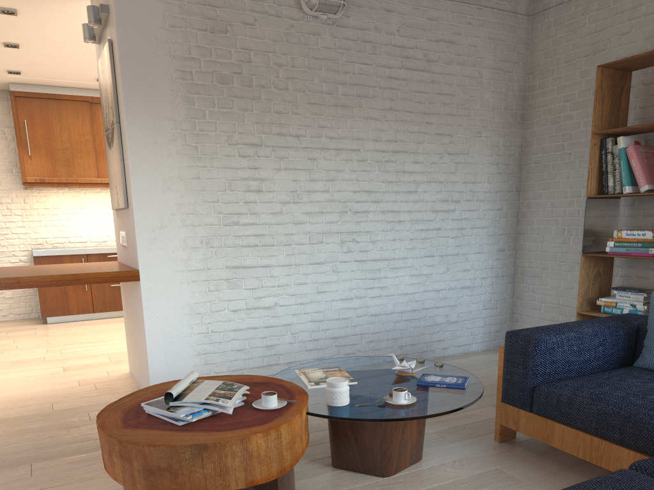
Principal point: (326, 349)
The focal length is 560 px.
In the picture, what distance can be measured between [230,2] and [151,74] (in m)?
0.71

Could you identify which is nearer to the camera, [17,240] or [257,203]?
[257,203]

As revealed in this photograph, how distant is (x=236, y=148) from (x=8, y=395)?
2.44 metres

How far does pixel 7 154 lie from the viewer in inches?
271

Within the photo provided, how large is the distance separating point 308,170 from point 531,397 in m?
2.25

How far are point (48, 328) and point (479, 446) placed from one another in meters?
5.57

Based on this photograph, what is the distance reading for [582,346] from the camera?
286cm

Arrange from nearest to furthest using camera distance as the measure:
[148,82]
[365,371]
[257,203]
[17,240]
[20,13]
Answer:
1. [365,371]
2. [148,82]
3. [257,203]
4. [20,13]
5. [17,240]

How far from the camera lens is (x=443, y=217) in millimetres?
4628

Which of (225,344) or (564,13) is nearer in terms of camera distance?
(225,344)

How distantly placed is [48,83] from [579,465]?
6.87m

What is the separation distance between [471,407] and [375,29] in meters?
2.78

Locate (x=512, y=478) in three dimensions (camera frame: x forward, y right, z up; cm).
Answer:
(264, 88, -61)

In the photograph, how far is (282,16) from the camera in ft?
12.2

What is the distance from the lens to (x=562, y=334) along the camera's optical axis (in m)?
2.83

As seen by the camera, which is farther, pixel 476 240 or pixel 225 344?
pixel 476 240

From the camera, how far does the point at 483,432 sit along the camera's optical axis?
319cm

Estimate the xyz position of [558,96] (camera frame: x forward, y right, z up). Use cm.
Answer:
(451, 187, 205)

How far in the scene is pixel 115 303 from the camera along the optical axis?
7.23 m

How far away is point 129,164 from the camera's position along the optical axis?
3449 millimetres

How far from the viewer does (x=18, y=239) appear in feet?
23.3

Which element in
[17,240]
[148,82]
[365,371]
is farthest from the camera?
[17,240]

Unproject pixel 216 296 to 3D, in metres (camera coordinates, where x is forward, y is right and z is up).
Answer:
(3.86, -0.77, 0.36)
